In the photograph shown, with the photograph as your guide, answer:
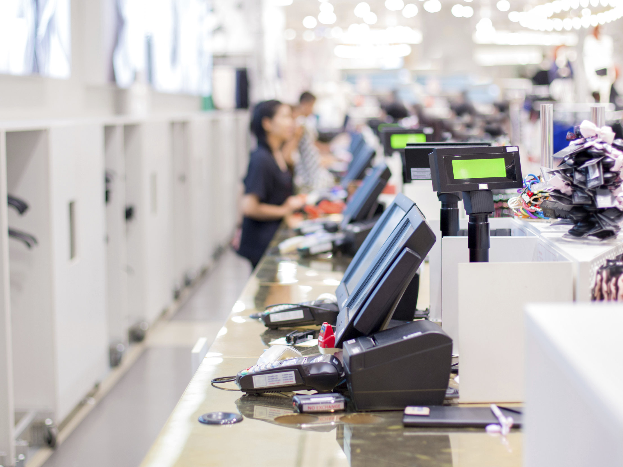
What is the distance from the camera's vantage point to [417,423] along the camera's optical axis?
131 centimetres

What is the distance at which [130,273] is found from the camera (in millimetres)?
4651

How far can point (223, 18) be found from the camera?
9.00 meters

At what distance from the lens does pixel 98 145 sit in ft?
11.9

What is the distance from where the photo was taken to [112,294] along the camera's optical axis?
423cm

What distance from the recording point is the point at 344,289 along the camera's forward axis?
1.93 metres

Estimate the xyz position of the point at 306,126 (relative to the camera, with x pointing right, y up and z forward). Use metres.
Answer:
(-0.05, 1.09, 7.00)

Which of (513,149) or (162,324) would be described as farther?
(162,324)

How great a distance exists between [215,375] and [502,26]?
1784 cm

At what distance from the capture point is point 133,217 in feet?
15.2

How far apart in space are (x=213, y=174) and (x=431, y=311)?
582 cm

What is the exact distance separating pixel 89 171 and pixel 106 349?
1.03m

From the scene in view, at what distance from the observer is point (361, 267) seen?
1.85 metres

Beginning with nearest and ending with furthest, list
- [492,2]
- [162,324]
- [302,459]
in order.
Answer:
[302,459] < [162,324] < [492,2]

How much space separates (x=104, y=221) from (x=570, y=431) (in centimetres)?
340

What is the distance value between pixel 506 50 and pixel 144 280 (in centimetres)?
2020

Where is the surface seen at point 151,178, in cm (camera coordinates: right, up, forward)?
(-116, 40, 497)

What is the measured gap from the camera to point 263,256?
4185 millimetres

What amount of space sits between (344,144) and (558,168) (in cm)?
1112

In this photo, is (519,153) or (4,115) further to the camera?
(4,115)

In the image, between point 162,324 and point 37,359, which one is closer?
point 37,359

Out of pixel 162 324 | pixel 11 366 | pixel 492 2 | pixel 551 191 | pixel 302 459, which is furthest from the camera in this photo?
pixel 492 2

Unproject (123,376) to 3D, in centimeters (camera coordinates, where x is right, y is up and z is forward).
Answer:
(-109, -83, 396)
